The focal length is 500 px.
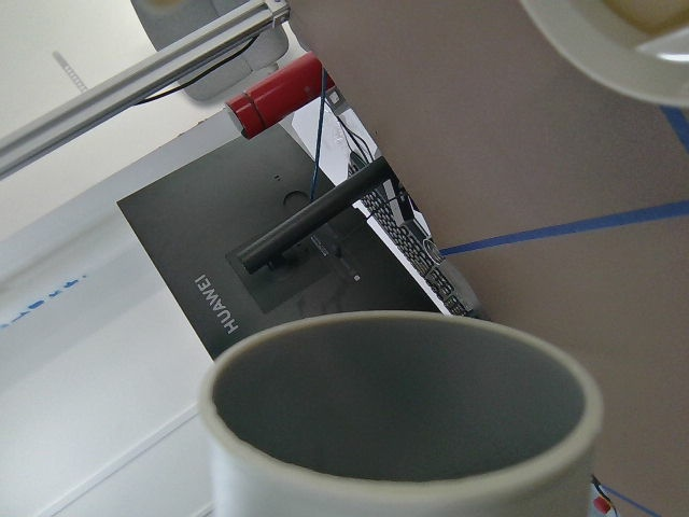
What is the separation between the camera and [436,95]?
18.72 inches

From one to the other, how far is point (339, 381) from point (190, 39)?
56.3 centimetres

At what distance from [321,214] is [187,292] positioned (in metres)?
0.241

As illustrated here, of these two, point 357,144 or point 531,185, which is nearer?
point 531,185

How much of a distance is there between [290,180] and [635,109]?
0.612 metres

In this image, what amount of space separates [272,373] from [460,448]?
0.056m

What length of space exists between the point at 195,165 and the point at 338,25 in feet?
1.377

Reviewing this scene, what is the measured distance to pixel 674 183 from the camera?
0.308 meters

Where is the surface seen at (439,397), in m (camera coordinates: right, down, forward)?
(0.027, 0.041, 0.144)

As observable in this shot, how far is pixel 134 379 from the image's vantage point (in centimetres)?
238.0

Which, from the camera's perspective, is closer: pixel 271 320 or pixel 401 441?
pixel 401 441

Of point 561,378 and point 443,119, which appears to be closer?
point 561,378

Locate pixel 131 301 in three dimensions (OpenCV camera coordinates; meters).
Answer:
(-1.035, 0.214, 2.409)

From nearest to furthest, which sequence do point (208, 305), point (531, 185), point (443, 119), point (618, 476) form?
point (531, 185) < point (443, 119) < point (618, 476) < point (208, 305)

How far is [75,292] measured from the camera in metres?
2.366

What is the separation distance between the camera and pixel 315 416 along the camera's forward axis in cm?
14.1

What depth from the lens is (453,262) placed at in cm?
66.8

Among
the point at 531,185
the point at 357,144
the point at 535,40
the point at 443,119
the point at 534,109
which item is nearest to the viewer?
the point at 535,40

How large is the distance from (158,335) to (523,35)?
2.378 meters

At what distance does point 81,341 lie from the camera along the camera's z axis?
2.353 m

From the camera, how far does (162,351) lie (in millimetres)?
2414

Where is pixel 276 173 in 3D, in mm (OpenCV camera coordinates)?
(-120, -143, 856)

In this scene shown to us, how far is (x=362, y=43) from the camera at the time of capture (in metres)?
0.537
